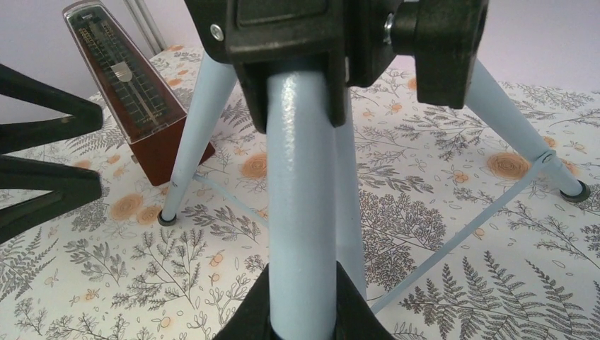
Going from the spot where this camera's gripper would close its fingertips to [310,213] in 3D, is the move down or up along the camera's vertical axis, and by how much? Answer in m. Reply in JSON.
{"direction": "up", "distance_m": 0.026}

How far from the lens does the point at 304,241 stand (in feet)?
0.19

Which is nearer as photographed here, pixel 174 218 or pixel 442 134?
pixel 174 218

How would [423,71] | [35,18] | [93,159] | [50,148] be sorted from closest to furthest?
[423,71]
[93,159]
[50,148]
[35,18]

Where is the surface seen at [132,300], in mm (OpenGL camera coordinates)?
(-161, -122, -288)

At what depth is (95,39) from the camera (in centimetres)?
30.2

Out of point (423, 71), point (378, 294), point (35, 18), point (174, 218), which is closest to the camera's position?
point (423, 71)

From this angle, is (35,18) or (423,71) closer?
(423,71)

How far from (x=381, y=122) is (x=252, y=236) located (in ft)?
0.73

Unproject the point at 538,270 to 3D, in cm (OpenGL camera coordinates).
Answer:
(19.0, -7.8, -24.0)

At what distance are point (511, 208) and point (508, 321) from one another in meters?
0.11

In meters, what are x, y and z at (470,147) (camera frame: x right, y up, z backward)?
(0.191, 0.028, -0.342)

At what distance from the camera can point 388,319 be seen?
0.24 metres

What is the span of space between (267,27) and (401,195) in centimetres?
29.2

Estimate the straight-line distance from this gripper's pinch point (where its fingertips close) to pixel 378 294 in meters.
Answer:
0.18

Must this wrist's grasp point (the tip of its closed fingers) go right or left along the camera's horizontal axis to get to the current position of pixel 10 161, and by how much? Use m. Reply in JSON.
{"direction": "left", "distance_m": 0.125}

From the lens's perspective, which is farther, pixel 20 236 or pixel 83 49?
pixel 20 236

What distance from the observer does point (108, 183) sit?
0.41 metres

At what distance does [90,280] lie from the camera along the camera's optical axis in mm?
312

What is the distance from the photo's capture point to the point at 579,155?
0.31m

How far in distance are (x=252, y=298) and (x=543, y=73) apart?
472mm

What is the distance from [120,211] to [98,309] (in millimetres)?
124

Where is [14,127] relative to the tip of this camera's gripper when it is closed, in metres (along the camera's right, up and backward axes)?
(-0.171, 0.060, -0.082)

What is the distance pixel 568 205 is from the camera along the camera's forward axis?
0.897 ft

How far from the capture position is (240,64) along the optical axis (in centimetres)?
5.0

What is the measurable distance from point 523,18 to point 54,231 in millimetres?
620

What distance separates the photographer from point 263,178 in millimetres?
369
